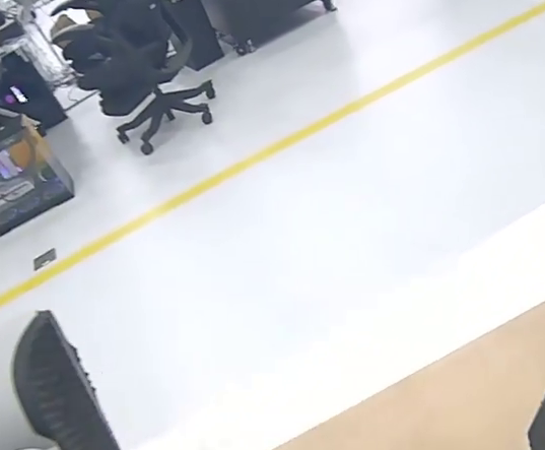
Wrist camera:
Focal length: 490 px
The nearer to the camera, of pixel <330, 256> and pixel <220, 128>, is pixel <330, 256>.
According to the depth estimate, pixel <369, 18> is 11.2 ft from the camera.
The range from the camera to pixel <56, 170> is 9.2 ft.
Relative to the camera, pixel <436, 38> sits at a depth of 9.3 ft.
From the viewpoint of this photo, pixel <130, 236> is 7.5 ft away.
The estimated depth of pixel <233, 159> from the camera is 8.3 ft.
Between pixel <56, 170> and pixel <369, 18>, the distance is 7.1 ft.
